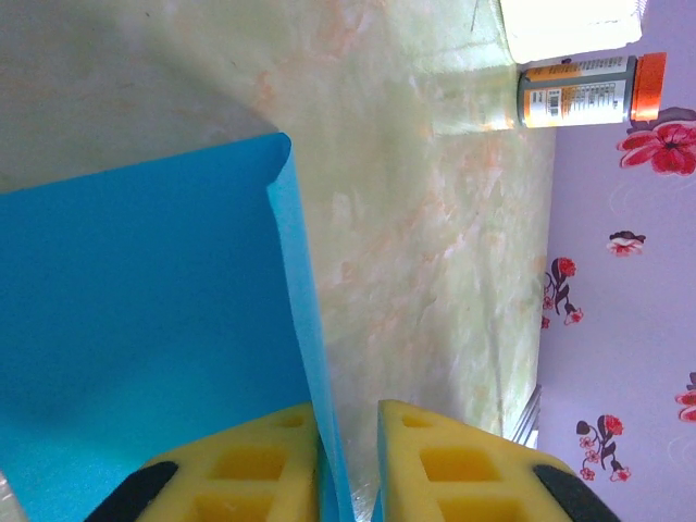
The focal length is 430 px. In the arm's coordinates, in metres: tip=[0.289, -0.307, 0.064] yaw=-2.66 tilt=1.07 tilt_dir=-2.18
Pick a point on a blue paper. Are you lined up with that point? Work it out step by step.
Blue paper: pixel (158, 326)
Going straight down, the gripper lands at: (213, 356)
Offset right in the image ~ -0.016 m
Offset up in the image ~ 0.012 m
Image right, in the arm's axes = (cos(yaw), sin(yaw)) = (cos(-2.66), sin(-2.66)) = (-0.886, -0.463)
Image up, in the arm's axes = (-sin(yaw), cos(yaw)) = (0.463, -0.886)
Move = offset right * image right + offset up * image up = -0.016 * (-0.886, -0.463) + 0.012 * (0.463, -0.886) = (0.020, -0.003) m
Goal = tip + move = (0.289, -0.307) + (0.020, -0.003) = (0.309, -0.310) m
Distance to move = sqrt(0.020**2 + (-0.003)**2) = 0.02022 m
Lined up (within 0.02 m)? 0.02022 >= 0.02, so no
